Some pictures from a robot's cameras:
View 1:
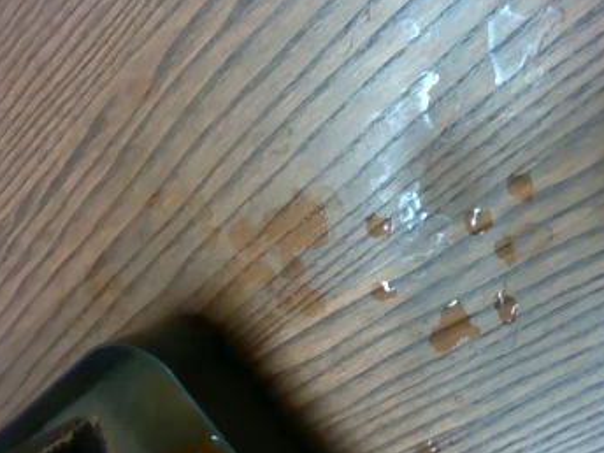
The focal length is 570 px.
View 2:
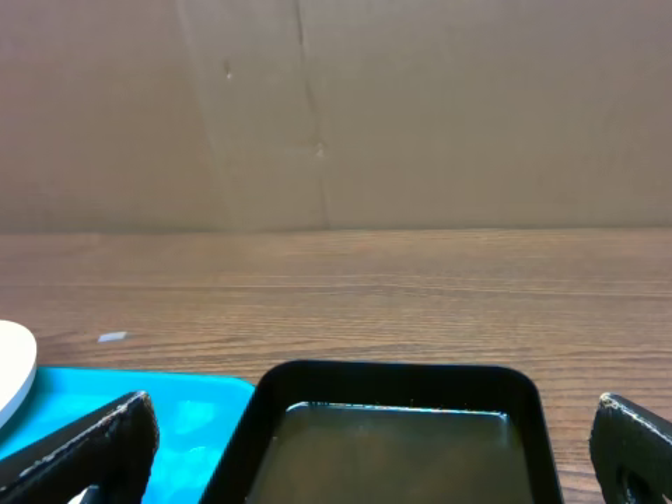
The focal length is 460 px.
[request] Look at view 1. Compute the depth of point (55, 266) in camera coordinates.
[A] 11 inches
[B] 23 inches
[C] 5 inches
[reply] [A]
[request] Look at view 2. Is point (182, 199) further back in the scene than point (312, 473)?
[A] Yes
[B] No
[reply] [A]
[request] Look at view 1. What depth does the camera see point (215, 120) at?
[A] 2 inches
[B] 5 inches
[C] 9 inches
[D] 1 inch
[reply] [C]
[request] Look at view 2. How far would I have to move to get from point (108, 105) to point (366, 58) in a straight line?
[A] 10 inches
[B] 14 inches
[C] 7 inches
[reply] [B]
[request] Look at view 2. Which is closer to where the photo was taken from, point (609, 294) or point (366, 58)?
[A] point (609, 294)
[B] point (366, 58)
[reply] [A]
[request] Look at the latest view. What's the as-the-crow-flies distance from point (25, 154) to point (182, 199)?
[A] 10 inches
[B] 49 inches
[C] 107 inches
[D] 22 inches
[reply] [A]
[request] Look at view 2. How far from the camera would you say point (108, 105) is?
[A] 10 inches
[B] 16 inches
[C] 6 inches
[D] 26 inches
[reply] [D]
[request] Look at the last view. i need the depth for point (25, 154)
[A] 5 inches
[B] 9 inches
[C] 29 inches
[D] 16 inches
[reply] [C]
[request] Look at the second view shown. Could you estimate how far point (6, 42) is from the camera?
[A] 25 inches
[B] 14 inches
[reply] [A]
